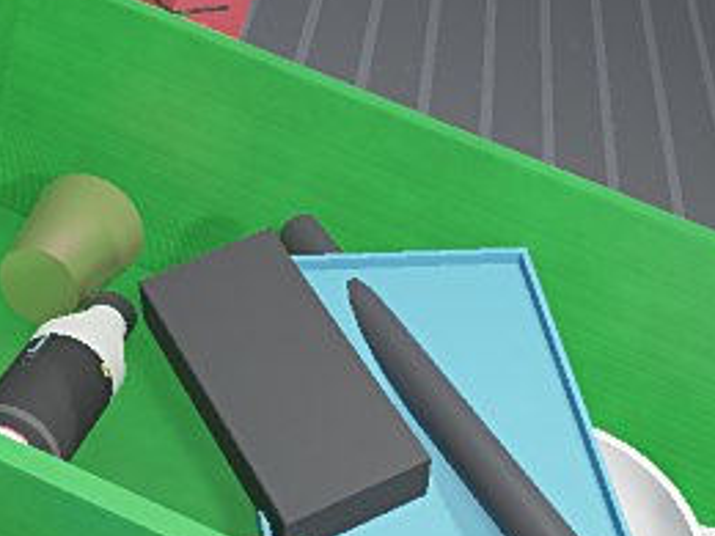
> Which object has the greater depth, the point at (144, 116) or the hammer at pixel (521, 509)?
The point at (144, 116).
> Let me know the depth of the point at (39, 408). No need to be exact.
~0.75 metres.
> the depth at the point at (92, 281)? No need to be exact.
~0.87 metres.
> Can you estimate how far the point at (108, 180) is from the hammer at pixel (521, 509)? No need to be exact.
~0.39 metres.
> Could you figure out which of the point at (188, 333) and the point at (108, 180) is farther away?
The point at (108, 180).
